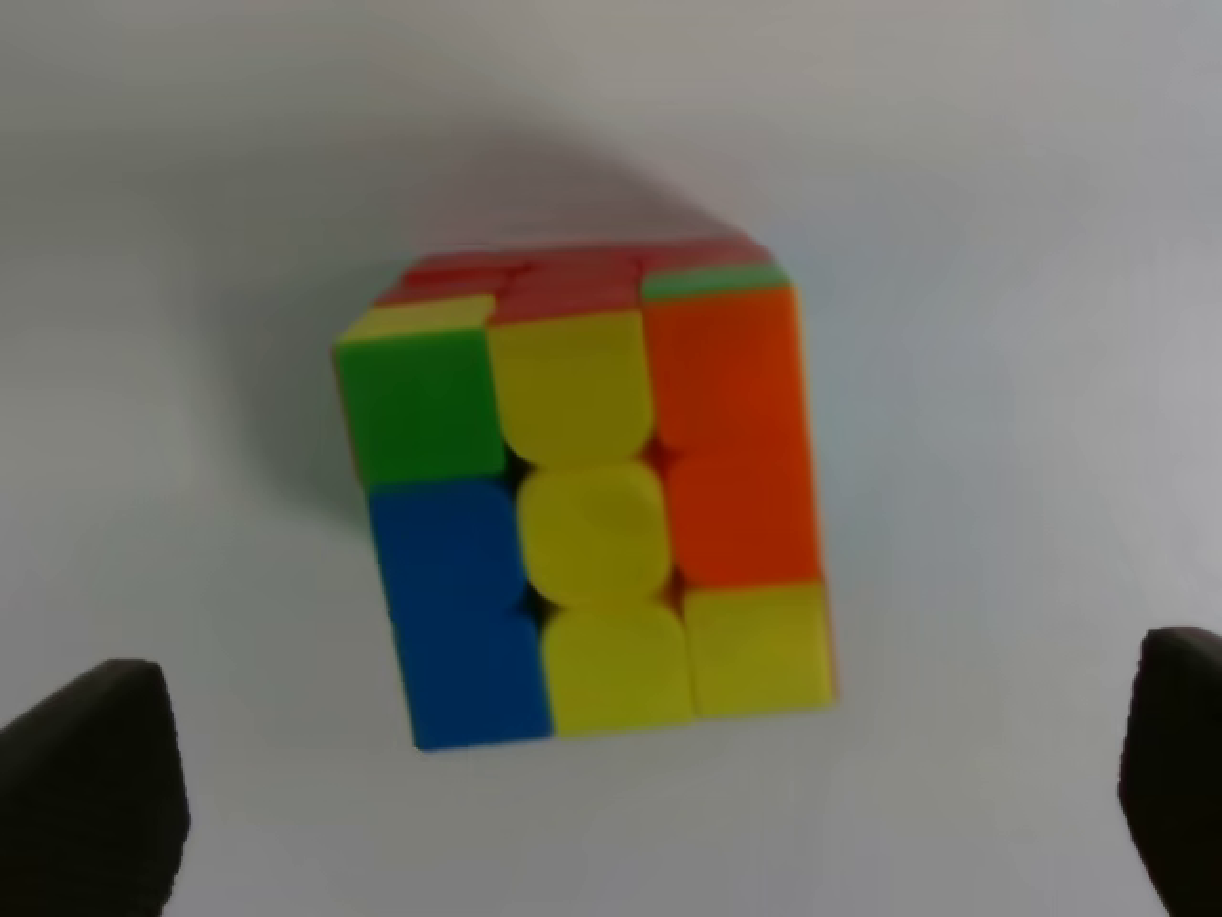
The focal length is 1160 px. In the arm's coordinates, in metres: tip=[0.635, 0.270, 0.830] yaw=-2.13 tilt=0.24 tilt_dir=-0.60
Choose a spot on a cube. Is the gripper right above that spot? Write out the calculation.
Cube: pixel (592, 518)
Where the gripper would land: (643, 646)
Offset right in the picture ≈ -0.006 m
Offset up in the picture ≈ 0.017 m
Picture right, in the arm's axes = (cos(yaw), sin(yaw)) = (cos(-2.13), sin(-2.13)) = (-0.531, -0.848)
Picture up, in the arm's axes = (-sin(yaw), cos(yaw)) = (0.848, -0.531)
Move = offset right × picture right + offset up × picture up = -0.006 × (-0.531, -0.848) + 0.017 × (0.848, -0.531) = (0.018, -0.004) m
Target = tip + move = (0.635, 0.270) + (0.018, -0.004) = (0.653, 0.266) m
Length of the move = √(0.018² + (-0.004)²) = 0.018 m
Lined up (within 0.02 m)? 0.018 < 0.02, so yes
